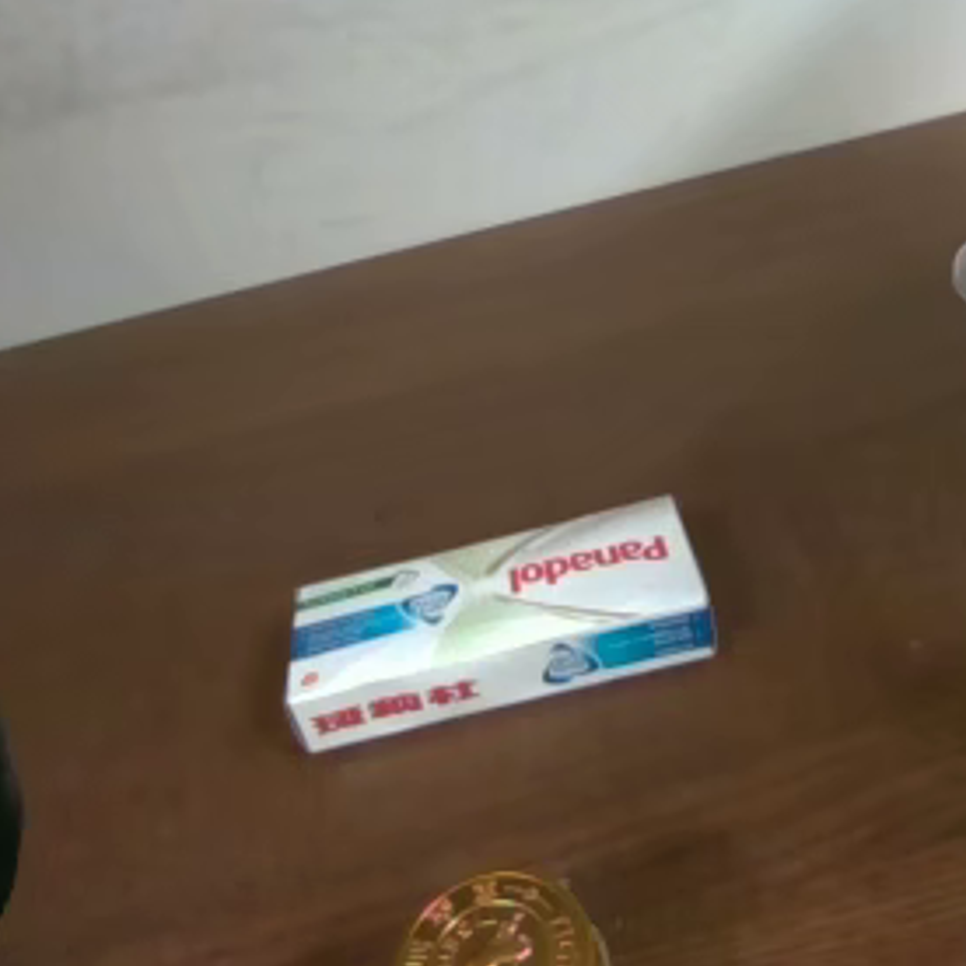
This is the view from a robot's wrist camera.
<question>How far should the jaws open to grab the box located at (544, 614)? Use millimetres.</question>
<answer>48 mm</answer>
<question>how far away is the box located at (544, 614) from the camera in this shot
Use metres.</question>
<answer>0.326 m</answer>
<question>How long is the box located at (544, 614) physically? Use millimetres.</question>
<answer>122 mm</answer>
